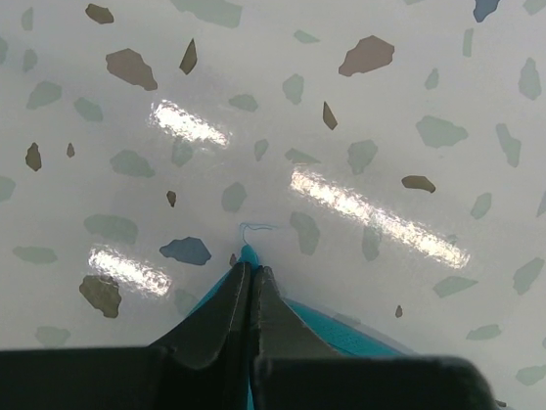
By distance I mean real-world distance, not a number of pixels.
Measured point to point, the spot at column 125, row 41 and the spot at column 59, row 195 are 6.4 cm apart.
The distance between the lens and the spot at column 125, row 41 is 14.2 cm.
The camera's distance to the spot at column 539, row 58 comes out to 14.9 cm.
The image puts the spot at column 59, row 195 at a depth of 14.7 cm.
Seen from the camera, the spot at column 347, row 2 lies at a depth of 14.4 cm.
The camera's distance to the spot at column 399, row 274 comes out to 15.6 cm.
In this image, the depth of the spot at column 13, row 98 is roughly 14.3 cm.
